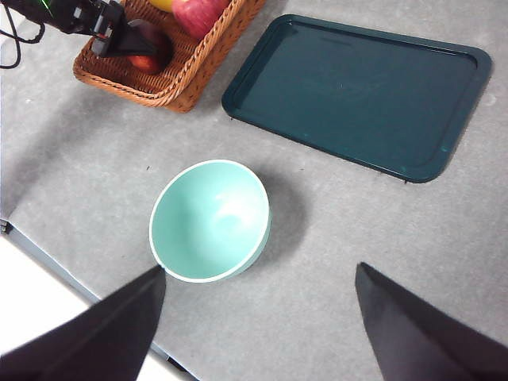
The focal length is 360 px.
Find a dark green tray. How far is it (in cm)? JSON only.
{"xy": [361, 90], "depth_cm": 39.6}
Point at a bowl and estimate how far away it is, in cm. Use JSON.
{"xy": [210, 218], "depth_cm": 37.1}
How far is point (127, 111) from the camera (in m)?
0.503
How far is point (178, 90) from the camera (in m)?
0.405
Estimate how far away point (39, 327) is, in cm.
40.3
